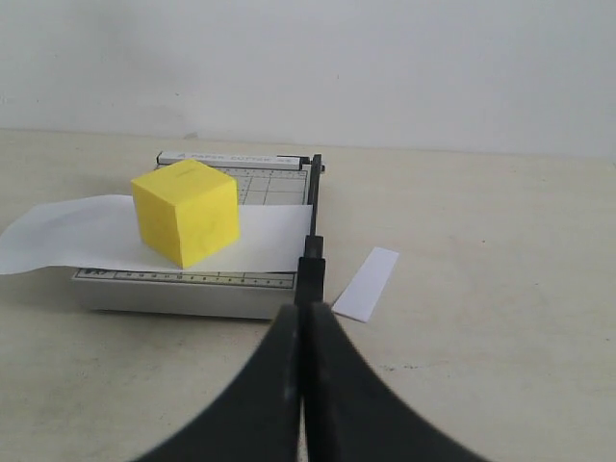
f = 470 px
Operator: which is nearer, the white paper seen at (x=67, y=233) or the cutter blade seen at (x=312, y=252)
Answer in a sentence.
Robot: Of the white paper seen at (x=67, y=233) and the cutter blade seen at (x=312, y=252), the camera is closer to the cutter blade.
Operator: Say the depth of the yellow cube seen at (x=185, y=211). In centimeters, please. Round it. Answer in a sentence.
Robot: The range from the camera to the yellow cube seen at (x=185, y=211) is 36 centimeters.
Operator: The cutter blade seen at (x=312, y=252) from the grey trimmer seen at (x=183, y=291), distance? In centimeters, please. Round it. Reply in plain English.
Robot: Straight-line distance, the cutter blade seen at (x=312, y=252) to the grey trimmer seen at (x=183, y=291): 11 centimeters.
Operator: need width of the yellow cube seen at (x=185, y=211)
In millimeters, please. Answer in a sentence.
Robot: The physical width of the yellow cube seen at (x=185, y=211) comes out to 87 millimeters.
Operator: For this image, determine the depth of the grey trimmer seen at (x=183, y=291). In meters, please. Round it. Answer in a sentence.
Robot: In camera coordinates, the grey trimmer seen at (x=183, y=291) has a depth of 0.37 meters.
